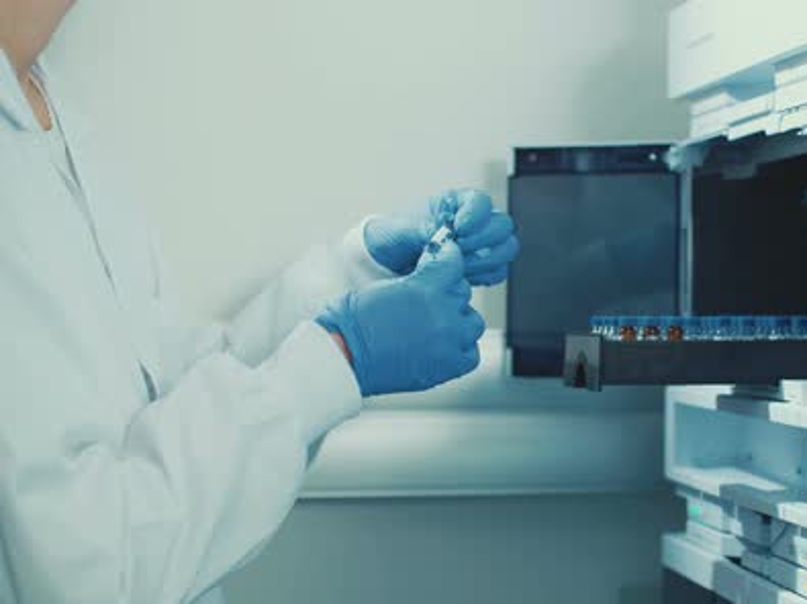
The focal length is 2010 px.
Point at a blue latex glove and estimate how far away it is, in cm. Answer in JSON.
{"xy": [411, 327], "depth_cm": 170.4}
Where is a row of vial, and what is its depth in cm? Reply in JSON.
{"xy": [740, 329], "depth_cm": 163.9}
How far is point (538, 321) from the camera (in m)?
2.12
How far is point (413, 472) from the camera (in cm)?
211.6
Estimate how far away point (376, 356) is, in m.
1.69
